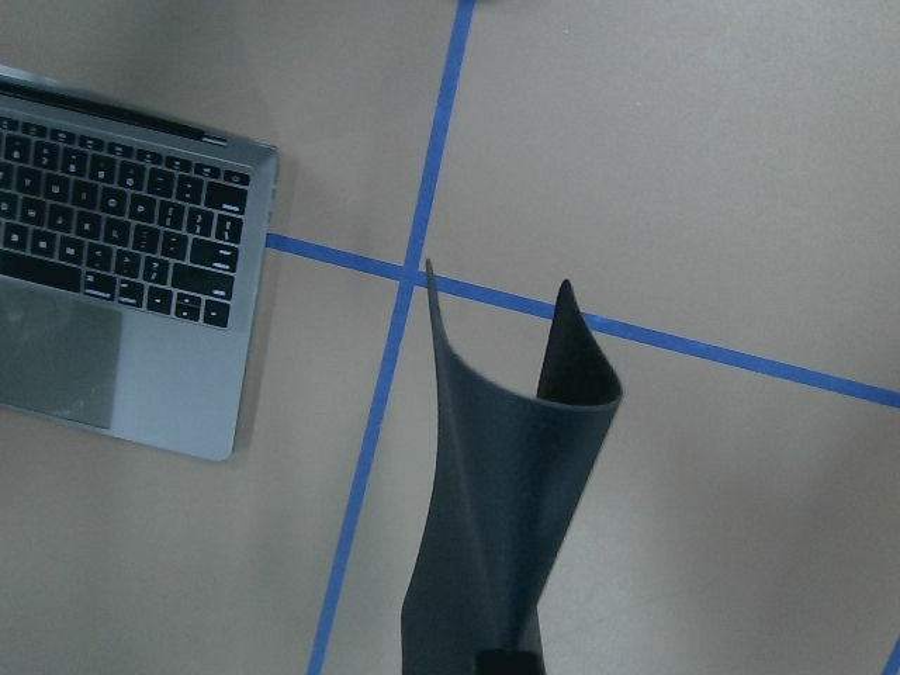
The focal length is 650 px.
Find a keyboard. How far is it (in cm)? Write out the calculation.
Location: (130, 225)
Opposite edges: (95, 297), (131, 145)
Span in the image = √((131 - 95)² + (297 - 145)²) = 156 px
Real span ≈ 10.2 cm
Distance from the camera = focal length × real span / span in the image = 650 × 10.2 / 156 = 42.5 cm
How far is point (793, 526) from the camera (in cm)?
43.5
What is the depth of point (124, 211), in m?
0.413
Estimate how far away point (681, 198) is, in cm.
39.8
